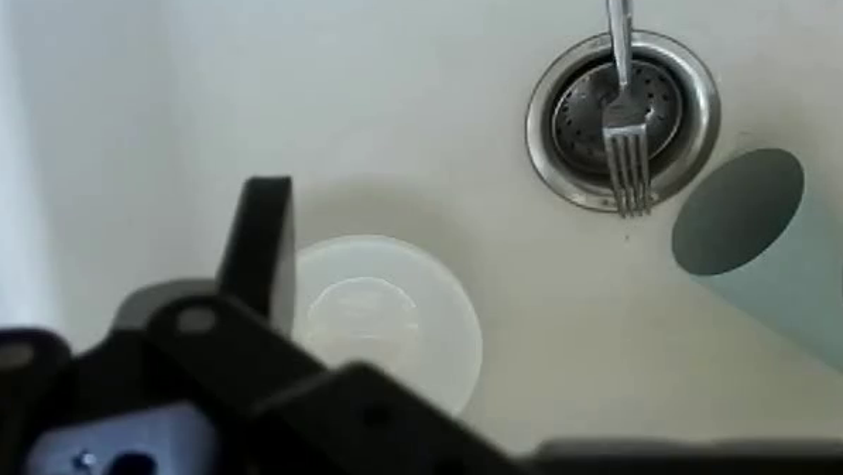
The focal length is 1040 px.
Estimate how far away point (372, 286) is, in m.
0.606
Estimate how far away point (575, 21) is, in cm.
57.0
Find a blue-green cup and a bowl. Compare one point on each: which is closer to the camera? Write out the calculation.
Blue-green cup: at (798, 303), depth ≈ 54.7 cm
Bowl: at (393, 327), depth ≈ 61.0 cm
Depths: 54.7 < 61.0
Answer: blue-green cup
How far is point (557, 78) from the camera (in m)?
0.581
